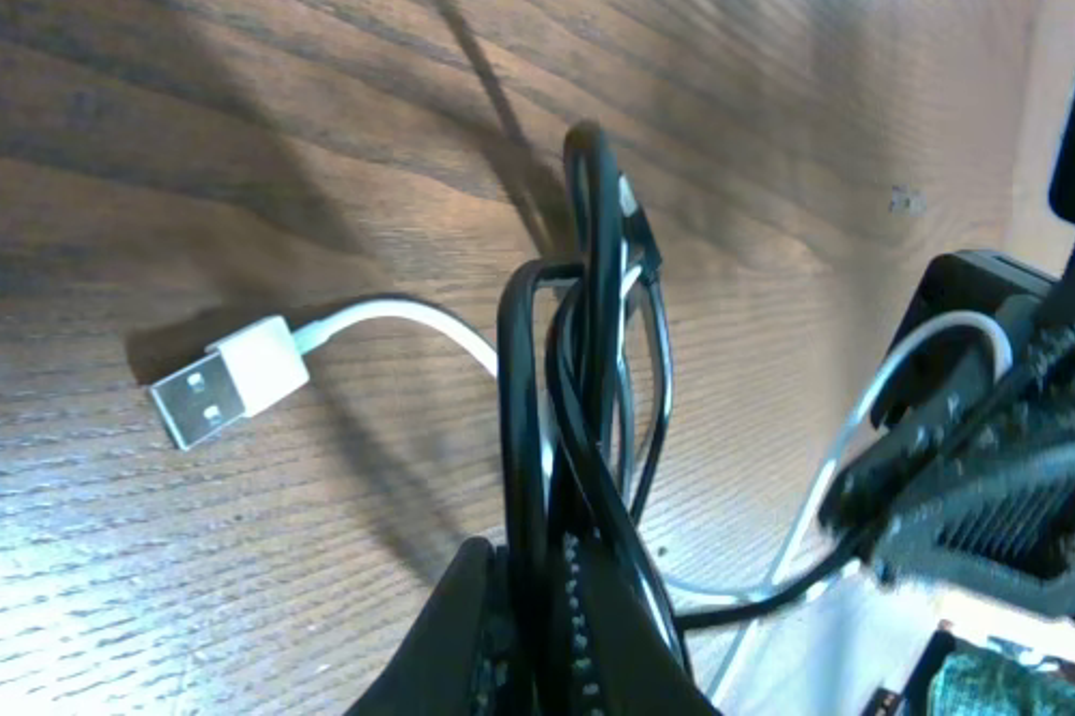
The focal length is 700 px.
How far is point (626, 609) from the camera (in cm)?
7.2
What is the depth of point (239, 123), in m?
0.12
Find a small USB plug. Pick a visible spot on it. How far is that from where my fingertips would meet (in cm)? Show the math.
Where the fingertips would meet: pixel (528, 577), depth ≈ 9.5 cm
Small USB plug: pixel (226, 385), depth ≈ 12.5 cm
Forward = object depth − fingertip depth = 12.5 − 9.5 = 3.0 cm
Right of the fingertips ≈ -5.4 cm
Down from the fingertips ≈ -2.4 cm
Straight-line distance = √(forward² + right² + down²) = √(3.0² + (-5.4)² + (-2.4)²) = 6.6 cm
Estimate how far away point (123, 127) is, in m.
0.11
